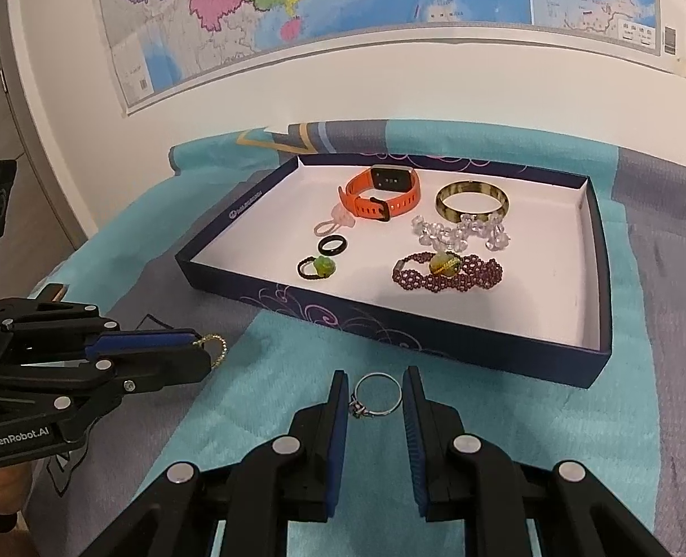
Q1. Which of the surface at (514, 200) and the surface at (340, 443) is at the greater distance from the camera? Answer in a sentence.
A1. The surface at (514, 200) is the farther one.

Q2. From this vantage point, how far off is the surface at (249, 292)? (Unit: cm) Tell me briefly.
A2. 22.7 cm or so.

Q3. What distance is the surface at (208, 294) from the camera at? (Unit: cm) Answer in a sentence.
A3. The depth is 26.3 cm.

